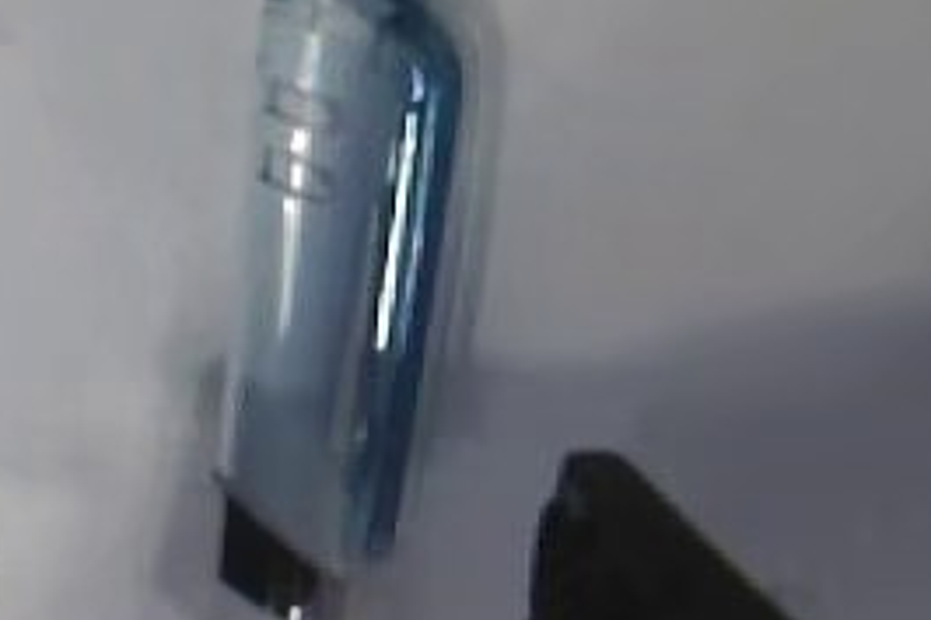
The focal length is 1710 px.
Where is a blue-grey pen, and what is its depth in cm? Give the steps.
Position in the image: (362, 89)
Edge pixels: (224, 413), (419, 434)
Size in pixels = sqrt((419 - 224)**2 + (434 - 413)**2) = 196 px
Physical size ~ 1.5 cm
Distance = focal length * physical size / size in pixels = 1710 * 1.5 / 196 = 13.1 cm
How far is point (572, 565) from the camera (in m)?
0.106
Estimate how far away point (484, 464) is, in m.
0.137
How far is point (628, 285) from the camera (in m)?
0.134
